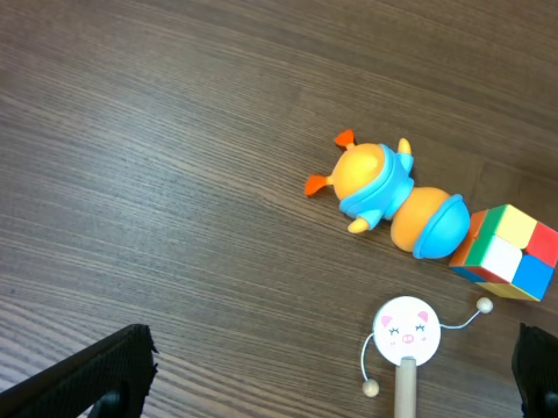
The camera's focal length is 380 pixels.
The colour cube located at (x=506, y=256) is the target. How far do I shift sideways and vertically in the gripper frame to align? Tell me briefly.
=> Move the gripper 0.115m right and 0.067m down.
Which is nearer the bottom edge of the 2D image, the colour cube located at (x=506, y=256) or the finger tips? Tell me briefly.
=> The finger tips are nearer the bottom of the 2D image than the colour cube located at (x=506, y=256).
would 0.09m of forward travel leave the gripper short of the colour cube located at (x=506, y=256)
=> Yes.
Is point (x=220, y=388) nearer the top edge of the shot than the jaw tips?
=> No.
